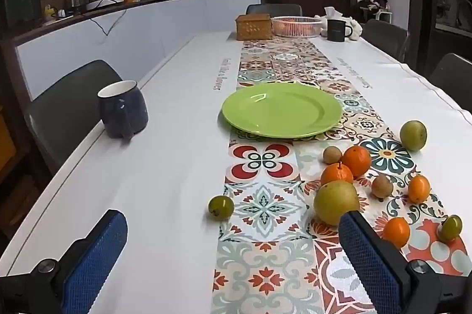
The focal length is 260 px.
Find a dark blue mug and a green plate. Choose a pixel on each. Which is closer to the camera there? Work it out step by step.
Dark blue mug: at (123, 111), depth ≈ 39.6 cm
Green plate: at (271, 109), depth ≈ 48.2 cm
Compare the depths: 39.6 < 48.2
Answer: dark blue mug
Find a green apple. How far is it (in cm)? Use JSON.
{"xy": [336, 197], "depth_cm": 23.3}
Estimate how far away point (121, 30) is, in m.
1.393
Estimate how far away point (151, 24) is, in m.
1.826
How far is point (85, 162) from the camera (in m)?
0.391
